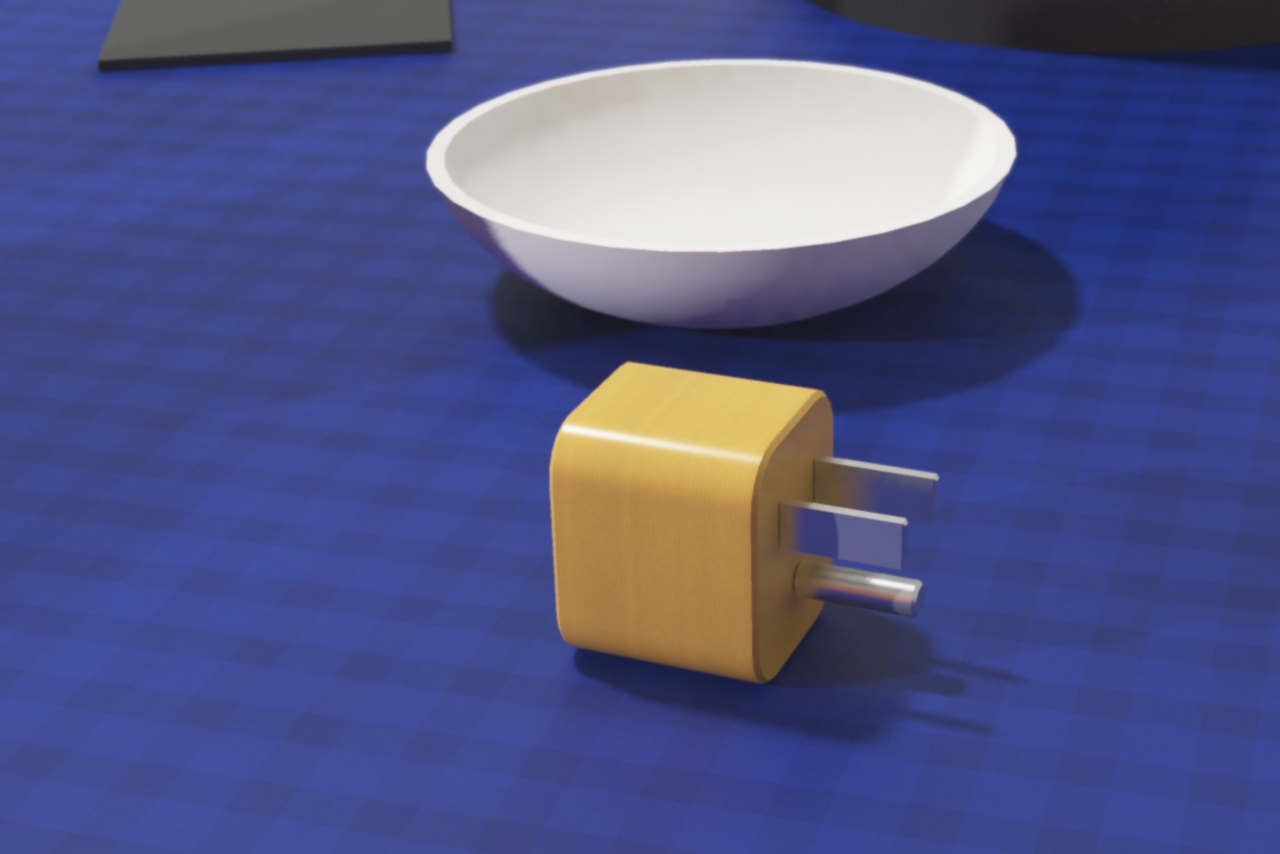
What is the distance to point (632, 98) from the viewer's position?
1.490 ft

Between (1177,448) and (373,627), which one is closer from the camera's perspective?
(373,627)

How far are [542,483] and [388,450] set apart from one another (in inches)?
1.08

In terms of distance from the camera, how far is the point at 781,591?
11.68 inches

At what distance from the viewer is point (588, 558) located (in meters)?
0.30

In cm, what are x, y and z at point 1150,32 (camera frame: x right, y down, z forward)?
(11.6, -8.9, 53.7)

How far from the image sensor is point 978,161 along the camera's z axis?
0.42m

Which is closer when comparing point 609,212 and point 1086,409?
point 1086,409

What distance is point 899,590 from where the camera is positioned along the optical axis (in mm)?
295

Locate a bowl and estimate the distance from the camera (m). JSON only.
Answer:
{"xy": [721, 186], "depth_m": 0.450}

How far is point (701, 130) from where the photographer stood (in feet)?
1.49

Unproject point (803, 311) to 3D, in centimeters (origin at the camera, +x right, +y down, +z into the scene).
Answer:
(2.7, -1.9, 38.6)

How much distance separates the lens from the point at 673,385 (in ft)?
0.99

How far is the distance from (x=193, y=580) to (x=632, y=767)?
0.257 feet

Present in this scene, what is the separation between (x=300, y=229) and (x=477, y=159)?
45mm

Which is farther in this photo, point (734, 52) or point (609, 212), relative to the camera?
point (734, 52)

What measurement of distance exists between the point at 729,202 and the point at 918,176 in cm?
3.7

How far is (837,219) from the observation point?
0.44 meters
